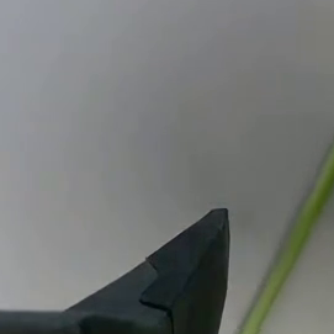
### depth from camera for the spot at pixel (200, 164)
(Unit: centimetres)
10.3 cm

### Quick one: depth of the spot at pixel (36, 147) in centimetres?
11.0 cm

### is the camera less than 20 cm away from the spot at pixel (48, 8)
Yes

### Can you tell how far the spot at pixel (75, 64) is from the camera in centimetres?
10.4 cm

